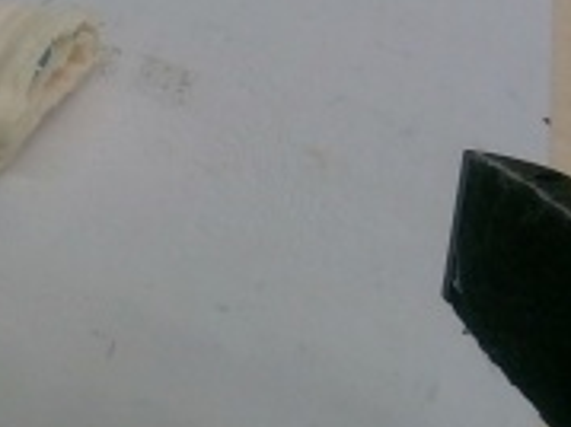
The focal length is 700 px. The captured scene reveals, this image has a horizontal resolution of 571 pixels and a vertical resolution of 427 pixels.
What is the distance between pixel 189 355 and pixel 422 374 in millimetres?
59

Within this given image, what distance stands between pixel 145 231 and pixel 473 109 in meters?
0.133

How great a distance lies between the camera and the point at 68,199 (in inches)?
8.02

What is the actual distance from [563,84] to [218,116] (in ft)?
0.493

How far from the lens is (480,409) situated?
186 millimetres

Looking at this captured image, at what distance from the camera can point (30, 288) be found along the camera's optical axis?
0.181 m

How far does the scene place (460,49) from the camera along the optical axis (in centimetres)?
29.4

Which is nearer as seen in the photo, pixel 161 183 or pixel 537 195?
pixel 537 195

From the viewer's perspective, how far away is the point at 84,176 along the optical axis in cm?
21.1

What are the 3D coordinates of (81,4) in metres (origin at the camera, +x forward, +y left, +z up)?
(0.273, 0.084, 0.087)

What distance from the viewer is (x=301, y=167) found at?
23.2 centimetres

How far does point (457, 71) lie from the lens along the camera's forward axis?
0.282 meters

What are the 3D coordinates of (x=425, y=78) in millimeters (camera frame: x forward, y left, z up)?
(277, -51, 52)

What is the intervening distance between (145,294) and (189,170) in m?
0.050

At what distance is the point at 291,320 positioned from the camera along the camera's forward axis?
192 mm

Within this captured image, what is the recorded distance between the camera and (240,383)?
17.6 cm

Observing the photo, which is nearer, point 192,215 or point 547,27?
point 192,215

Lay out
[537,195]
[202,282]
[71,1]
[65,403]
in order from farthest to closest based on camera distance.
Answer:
[71,1] → [202,282] → [65,403] → [537,195]

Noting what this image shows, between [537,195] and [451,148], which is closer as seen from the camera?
[537,195]

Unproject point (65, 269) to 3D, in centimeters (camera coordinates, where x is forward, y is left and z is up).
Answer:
(18.7, 6.1, -1.6)

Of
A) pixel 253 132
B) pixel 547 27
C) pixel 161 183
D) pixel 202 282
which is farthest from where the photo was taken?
pixel 547 27

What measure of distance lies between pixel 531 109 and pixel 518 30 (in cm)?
5.4

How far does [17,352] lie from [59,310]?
0.016 m
